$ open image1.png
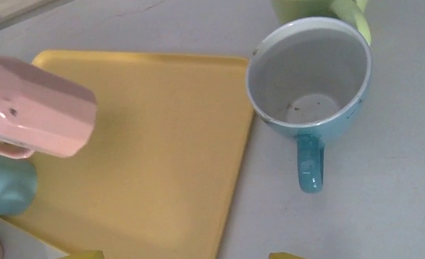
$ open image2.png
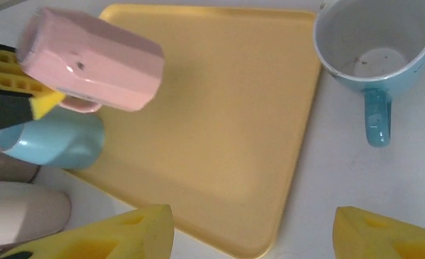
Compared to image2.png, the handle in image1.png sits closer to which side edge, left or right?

left

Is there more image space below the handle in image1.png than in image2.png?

no

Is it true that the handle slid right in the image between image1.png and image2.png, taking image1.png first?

yes

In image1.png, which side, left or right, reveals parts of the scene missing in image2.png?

right

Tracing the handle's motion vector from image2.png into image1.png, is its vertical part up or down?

down

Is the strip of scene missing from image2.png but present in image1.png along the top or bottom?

top

